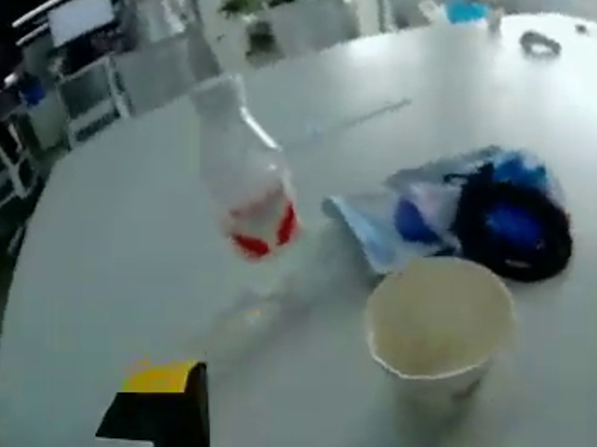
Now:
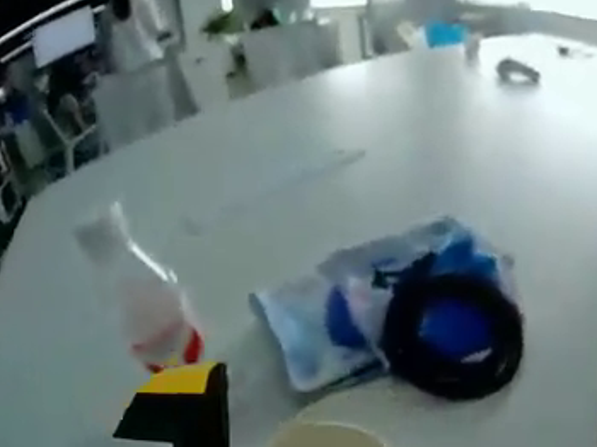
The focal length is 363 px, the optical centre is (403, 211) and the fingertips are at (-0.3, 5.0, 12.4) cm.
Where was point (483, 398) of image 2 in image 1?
[544, 280]
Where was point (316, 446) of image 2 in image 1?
[431, 276]
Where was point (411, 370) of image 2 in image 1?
[481, 255]
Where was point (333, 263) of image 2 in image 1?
[397, 179]
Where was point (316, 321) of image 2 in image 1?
[387, 224]
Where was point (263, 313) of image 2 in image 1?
[339, 213]
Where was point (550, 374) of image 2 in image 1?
[595, 272]
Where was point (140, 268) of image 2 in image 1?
[247, 136]
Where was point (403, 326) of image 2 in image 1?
[472, 219]
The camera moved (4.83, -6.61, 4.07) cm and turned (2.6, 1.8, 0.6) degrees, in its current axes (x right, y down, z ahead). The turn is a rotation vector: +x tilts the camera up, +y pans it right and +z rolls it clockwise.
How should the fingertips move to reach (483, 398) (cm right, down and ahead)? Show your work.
In image 1: (544, 280)
Lens distortion: too large to triangulate
Estimated depth ≈ 23.4 cm
Right of the camera ≈ 5.8 cm
Down from the camera ≈ 13.5 cm
Offset = (right, down, depth) − fingertips = (5.8, 13.5, 23.4) − (-0.3, 5.0, 12.4) = (6.1, 8.5, 11.0) cm
If I closed now, would that point be between the fingertips? no
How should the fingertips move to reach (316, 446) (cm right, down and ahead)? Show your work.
In image 1: (431, 276)
Lens distortion: too large to triangulate
Estimated depth ≈ 14.8 cm
Right of the camera ≈ -4.3 cm
Down from the camera ≈ 11.6 cm
Offset = (right, down, depth) − fingertips = (-4.3, 11.6, 14.8) − (-0.3, 5.0, 12.4) = (-4.0, 6.6, 2.4) cm
If I closed now, would that point be between the fingertips? no
